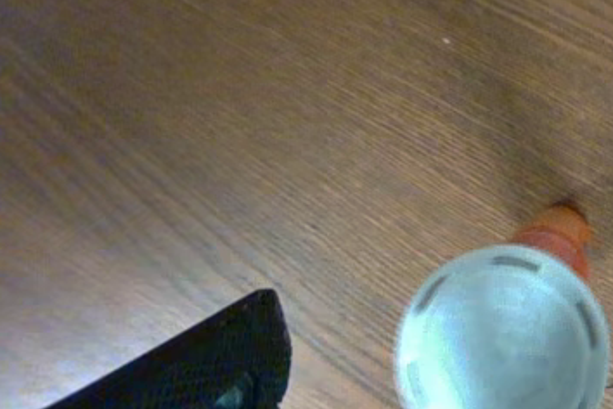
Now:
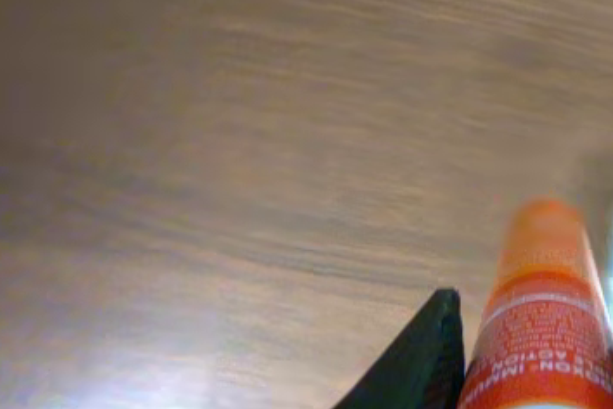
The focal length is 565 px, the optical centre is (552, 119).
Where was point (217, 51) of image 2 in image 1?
[423, 72]
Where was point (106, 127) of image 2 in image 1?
[254, 127]
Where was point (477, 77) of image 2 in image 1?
out of view
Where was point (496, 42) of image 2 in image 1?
out of view
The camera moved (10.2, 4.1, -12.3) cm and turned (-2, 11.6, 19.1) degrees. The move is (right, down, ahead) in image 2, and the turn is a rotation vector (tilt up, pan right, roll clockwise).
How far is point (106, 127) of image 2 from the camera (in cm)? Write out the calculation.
Match in image 1: (254, 127)
Lens distortion: too large to triangulate
Depth ~ 34.0 cm
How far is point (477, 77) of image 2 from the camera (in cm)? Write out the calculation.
Match in image 1: out of view, so can't triangulate
Depth ~ 36.2 cm
